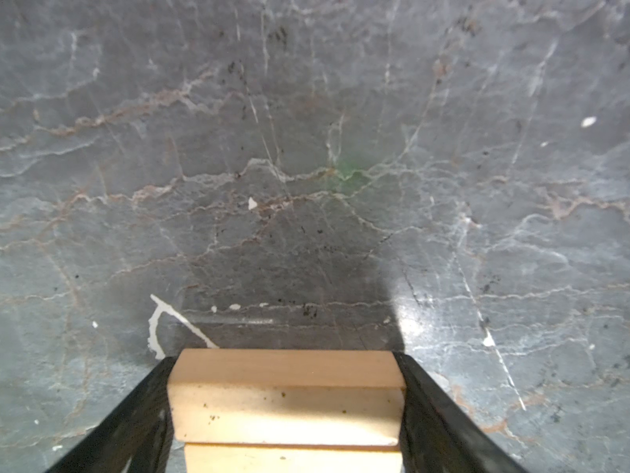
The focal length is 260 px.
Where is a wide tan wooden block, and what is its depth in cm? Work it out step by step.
Location: (245, 396)
Opposite edges: (168, 395), (403, 399)
Size in the image = sqrt((403 - 168)^2 + (399 - 395)^2) = 235 px
Actual size: about 7.4 cm
Depth = focal length * actual size / size in the image = 260 * 7.4 / 235 = 8.2 cm
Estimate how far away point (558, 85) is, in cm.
7.0
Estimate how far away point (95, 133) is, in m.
0.075
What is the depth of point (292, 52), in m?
0.069
